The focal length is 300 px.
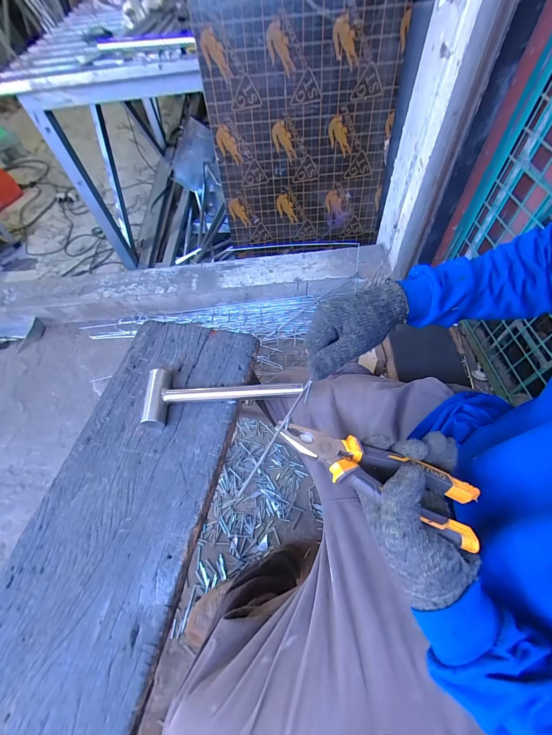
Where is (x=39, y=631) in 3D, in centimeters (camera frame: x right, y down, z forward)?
(-29.8, 33.4, 38.2)

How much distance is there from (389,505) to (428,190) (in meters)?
0.845

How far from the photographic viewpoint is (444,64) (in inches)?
25.21

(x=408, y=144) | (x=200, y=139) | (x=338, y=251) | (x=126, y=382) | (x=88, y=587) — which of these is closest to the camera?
(x=88, y=587)

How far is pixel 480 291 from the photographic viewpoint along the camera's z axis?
1.151 feet

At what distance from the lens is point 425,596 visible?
0.236m

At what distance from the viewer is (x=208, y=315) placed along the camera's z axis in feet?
3.619

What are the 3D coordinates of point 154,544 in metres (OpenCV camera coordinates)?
(-0.166, 0.242, 0.413)

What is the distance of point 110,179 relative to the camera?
1.347 m

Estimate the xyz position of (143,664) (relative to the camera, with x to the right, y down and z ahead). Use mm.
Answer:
(-156, 350, 357)

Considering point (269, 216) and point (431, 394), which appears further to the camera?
point (269, 216)

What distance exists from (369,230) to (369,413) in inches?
36.00

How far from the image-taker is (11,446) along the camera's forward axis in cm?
92.9

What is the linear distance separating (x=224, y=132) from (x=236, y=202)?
19.6 centimetres

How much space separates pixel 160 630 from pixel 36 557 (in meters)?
0.207

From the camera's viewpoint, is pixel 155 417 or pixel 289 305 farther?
pixel 289 305

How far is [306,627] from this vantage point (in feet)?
1.051

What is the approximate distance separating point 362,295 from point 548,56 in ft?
2.269

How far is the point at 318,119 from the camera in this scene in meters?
0.899

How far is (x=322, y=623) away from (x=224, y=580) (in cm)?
48.5

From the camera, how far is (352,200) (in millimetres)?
1070

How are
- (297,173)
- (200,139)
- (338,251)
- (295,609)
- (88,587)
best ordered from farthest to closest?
1. (200,139)
2. (338,251)
3. (297,173)
4. (88,587)
5. (295,609)

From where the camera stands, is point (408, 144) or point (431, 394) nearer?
point (431, 394)
